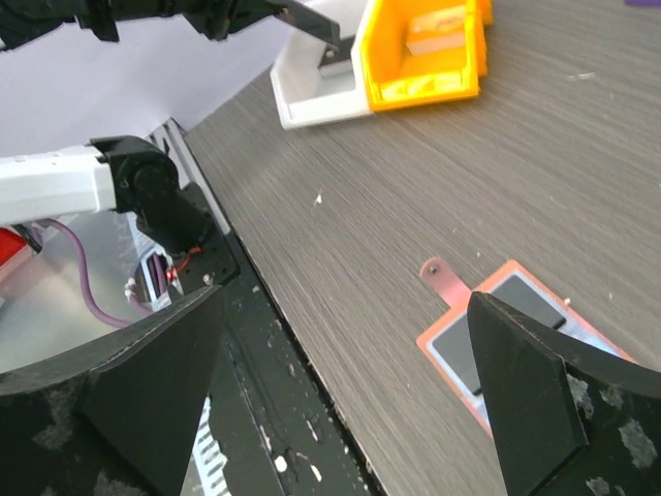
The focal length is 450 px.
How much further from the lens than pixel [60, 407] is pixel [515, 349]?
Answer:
3.6 centimeters more distance.
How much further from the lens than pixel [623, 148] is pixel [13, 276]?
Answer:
37.9 centimeters more distance.
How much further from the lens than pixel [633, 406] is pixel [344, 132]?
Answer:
48.0 centimeters more distance.
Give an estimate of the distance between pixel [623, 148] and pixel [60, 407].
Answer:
I'd say 42.4 centimeters.
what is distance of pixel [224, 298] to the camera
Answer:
It's roughly 49.0 centimeters from the lens.
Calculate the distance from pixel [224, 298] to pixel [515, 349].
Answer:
41.8 centimeters
